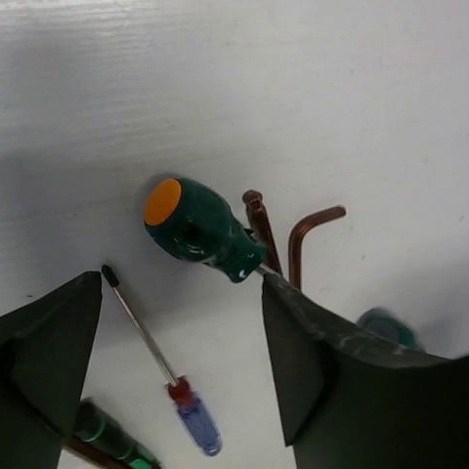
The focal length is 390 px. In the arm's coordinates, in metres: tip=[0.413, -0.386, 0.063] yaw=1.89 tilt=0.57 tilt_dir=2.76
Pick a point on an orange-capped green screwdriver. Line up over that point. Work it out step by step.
Orange-capped green screwdriver: at (192, 229)
Where the gripper would land: (162, 254)
Gap right in the picture ≈ 0.011 m
Gap up in the picture ≈ 0.014 m
Picture right, in the arm's axes = (cos(yaw), sin(yaw)) = (cos(1.89), sin(1.89)) = (-0.314, 0.949)
Picture up, in the arm's axes = (-sin(yaw), cos(yaw)) = (-0.949, -0.314)
Move = gap right · picture right + gap up · picture up = 0.011 · (-0.314, 0.949) + 0.014 · (-0.949, -0.314) = (-0.017, 0.006) m
Goal = tip + move = (0.413, -0.386) + (-0.017, 0.006) = (0.396, -0.380) m
Length of the move = √((-0.017)² + 0.006²) = 0.018 m
Lined up already (within 0.02 m)? 0.018 < 0.02, so yes
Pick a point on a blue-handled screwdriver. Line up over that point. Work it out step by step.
Blue-handled screwdriver: at (198, 429)
Where the gripper would land: (162, 254)
Gap right in the picture ≈ 0.023 m
Gap up in the picture ≈ -0.144 m
Picture right, in the arm's axes = (cos(yaw), sin(yaw)) = (cos(1.89), sin(1.89)) = (-0.314, 0.949)
Picture up, in the arm's axes = (-sin(yaw), cos(yaw)) = (-0.949, -0.314)
Move = gap right · picture right + gap up · picture up = 0.023 · (-0.314, 0.949) + (-0.144) · (-0.949, -0.314) = (0.129, 0.067) m
Goal = tip + move = (0.413, -0.386) + (0.129, 0.067) = (0.542, -0.319) m
Length of the move = √(0.129² + 0.067²) = 0.145 m
Lined up already (within 0.02 m)? 0.145 ≥ 0.02, so no
